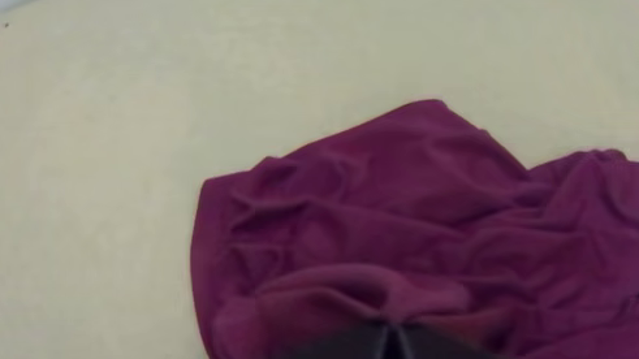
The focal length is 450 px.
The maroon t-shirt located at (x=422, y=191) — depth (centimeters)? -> Roughly 28.3 centimeters
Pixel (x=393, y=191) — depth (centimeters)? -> Roughly 29.5 centimeters
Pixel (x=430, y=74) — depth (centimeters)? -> Roughly 37.9 centimeters
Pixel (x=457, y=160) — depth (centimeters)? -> Roughly 30.3 centimeters
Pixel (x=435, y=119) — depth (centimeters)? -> Roughly 33.0 centimeters
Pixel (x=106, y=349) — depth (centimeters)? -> Roughly 27.0 centimeters
